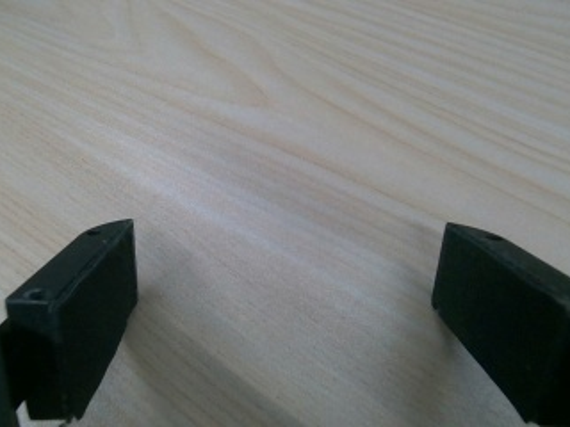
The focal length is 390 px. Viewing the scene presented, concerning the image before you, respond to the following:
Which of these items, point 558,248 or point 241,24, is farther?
point 241,24

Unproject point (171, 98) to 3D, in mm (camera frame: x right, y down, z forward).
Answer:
(-41, -41, 135)

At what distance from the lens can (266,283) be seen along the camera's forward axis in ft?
0.345

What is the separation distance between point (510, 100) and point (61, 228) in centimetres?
15.8

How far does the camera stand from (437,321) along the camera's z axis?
0.105 m

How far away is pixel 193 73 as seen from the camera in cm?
14.2

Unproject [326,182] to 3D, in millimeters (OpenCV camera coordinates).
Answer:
(13, -10, 123)

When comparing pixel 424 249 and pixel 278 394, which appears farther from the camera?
pixel 424 249

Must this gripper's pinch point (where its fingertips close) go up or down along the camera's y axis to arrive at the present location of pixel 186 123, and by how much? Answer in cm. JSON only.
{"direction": "up", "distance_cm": 3.7}

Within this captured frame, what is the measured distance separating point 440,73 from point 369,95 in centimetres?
3.1

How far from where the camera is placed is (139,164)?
12.0 centimetres

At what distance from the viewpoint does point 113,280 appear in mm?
73

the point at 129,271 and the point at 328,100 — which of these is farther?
the point at 328,100

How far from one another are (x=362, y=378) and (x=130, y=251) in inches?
2.47

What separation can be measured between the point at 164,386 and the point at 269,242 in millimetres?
46

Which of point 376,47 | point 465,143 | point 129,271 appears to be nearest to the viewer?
point 129,271

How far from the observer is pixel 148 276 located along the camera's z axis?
0.338 feet

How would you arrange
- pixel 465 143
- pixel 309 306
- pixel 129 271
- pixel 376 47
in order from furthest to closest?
pixel 376 47
pixel 465 143
pixel 309 306
pixel 129 271

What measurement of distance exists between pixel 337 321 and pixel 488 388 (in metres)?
0.038

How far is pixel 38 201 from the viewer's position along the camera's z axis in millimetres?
111

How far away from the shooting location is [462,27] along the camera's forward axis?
16.7 cm

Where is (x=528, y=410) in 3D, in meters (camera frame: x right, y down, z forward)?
(0.039, 0.032, 0.067)

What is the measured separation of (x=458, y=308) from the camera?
3.28 inches

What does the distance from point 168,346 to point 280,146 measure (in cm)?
7.1

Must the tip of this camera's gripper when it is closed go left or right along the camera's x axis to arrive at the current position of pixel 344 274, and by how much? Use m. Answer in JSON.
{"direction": "right", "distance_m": 0.019}

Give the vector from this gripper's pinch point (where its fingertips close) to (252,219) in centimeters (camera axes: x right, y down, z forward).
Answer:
(-0.8, -0.5, 0.2)

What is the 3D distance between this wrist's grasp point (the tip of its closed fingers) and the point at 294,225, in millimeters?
6
